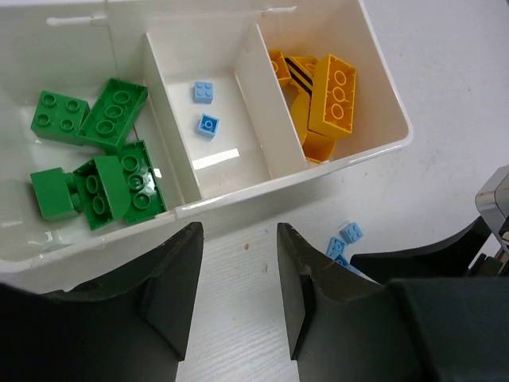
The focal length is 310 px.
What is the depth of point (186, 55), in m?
0.257
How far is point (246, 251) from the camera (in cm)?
28.1
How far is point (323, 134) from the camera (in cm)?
27.0
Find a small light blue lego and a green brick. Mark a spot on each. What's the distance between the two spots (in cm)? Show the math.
Small light blue lego: pixel (203, 89), depth ≈ 28.0 cm
Green brick: pixel (59, 115), depth ≈ 22.8 cm
Difference across the image ≈ 10.5 cm
Depth difference = 28.0 − 22.8 = 5.2 cm
Total distance = √(difference across the image² + depth difference²) = √(10.5² + 5.2²) = 11.7 cm
